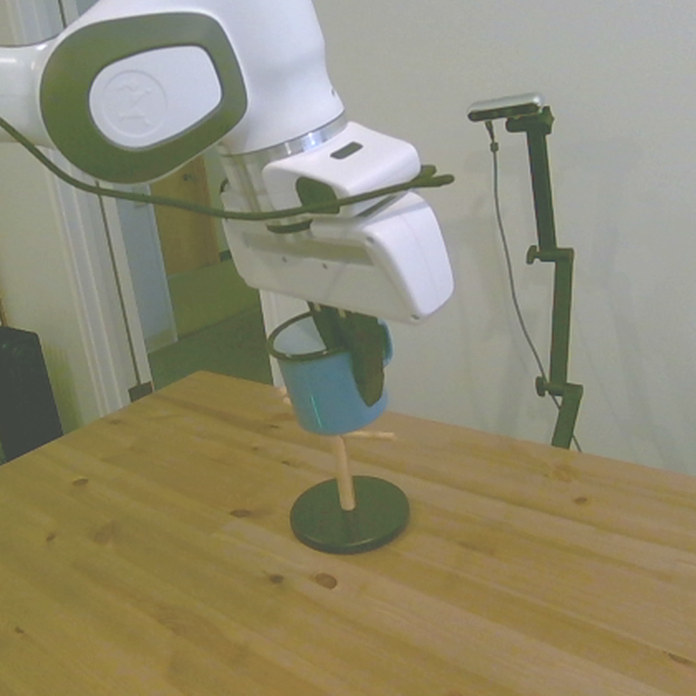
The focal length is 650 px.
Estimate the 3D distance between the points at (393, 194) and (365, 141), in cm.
3.9
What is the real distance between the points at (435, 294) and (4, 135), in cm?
30.4
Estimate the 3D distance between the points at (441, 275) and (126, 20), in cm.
22.7
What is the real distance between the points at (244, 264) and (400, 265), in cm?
17.9
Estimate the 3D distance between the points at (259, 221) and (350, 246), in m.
0.090
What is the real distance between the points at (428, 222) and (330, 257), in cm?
7.3
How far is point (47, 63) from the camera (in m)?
0.338
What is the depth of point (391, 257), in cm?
37.8
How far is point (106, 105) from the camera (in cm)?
33.7
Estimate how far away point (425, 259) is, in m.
0.387
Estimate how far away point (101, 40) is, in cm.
33.0
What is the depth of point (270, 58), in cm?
37.1
